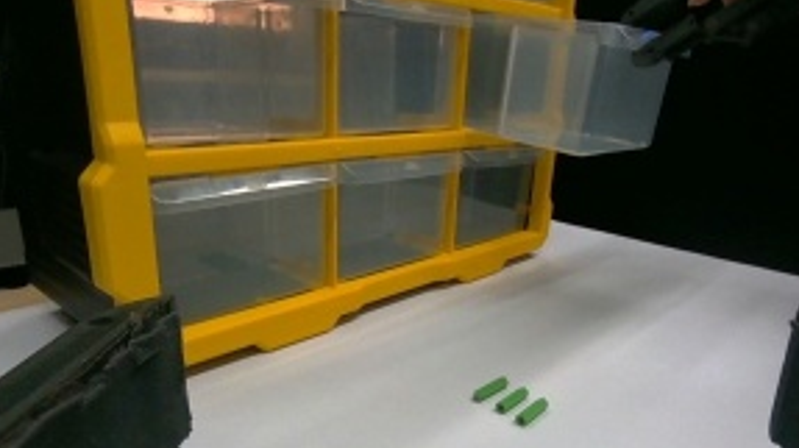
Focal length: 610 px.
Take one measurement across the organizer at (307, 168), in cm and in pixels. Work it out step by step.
Real span ≈ 40.8 cm
Edges: (12, 165), (552, 165)
Span in pixels = 552 − 12 = 540 px
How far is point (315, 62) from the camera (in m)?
0.344
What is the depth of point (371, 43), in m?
0.369
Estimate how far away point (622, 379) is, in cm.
35.6
